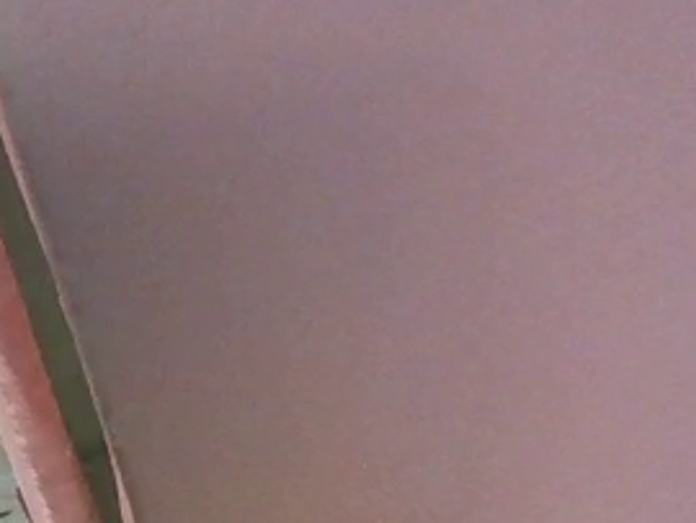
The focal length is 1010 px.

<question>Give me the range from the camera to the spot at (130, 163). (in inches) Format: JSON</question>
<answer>{"value_in": 3.4}</answer>
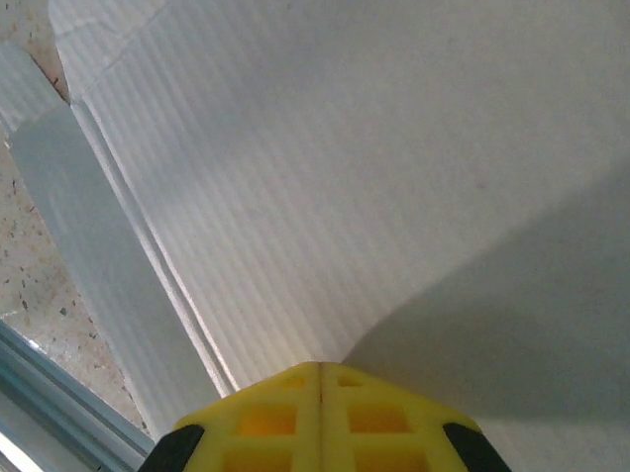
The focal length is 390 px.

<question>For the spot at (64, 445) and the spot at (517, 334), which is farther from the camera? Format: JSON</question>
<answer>{"value": "spot at (64, 445)"}</answer>
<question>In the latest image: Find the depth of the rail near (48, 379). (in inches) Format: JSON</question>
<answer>{"value_in": 6.1}</answer>
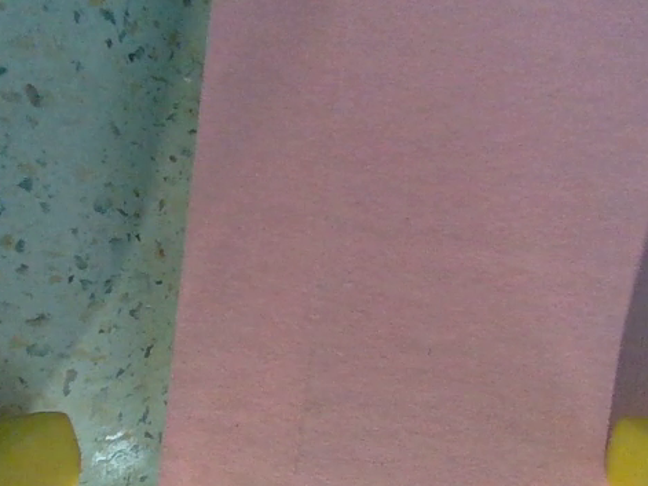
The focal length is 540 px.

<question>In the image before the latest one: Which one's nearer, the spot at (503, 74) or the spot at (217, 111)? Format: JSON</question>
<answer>{"value": "spot at (503, 74)"}</answer>
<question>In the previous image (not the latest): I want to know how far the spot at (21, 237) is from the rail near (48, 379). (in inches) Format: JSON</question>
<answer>{"value_in": 2.3}</answer>
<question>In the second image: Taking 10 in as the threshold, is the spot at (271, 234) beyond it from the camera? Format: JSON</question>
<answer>{"value": false}</answer>
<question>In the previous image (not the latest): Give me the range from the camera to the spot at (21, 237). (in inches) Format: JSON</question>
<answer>{"value_in": 5.4}</answer>
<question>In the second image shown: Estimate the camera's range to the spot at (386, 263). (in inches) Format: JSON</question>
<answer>{"value_in": 3.5}</answer>
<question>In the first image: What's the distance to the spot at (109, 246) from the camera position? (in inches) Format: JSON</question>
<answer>{"value_in": 3.4}</answer>
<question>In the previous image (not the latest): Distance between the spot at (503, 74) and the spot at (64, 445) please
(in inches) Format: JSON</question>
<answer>{"value_in": 7.5}</answer>
